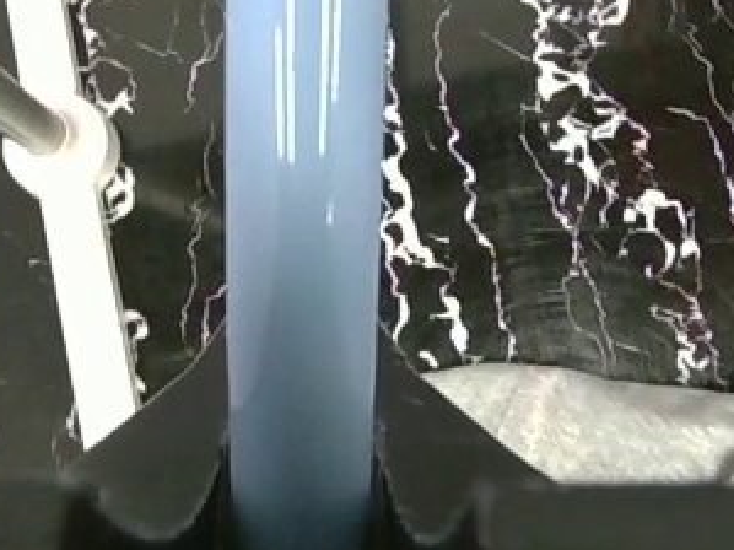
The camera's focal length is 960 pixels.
Please report the distance between the lens and point (116, 212). Answer in a sentence. It's about 20.5 inches away.
What's the depth of point (688, 182) in this frame? Answer in a sentence. The camera is 20.0 inches from point (688, 182).
Could you work out the distance between point (649, 133) and point (730, 325)? Tell me briefly. Roughly 4.2 inches in a straight line.
How far does point (163, 251) lie from the point of view of this shot? Tell me briefly. 20.4 inches, roughly.
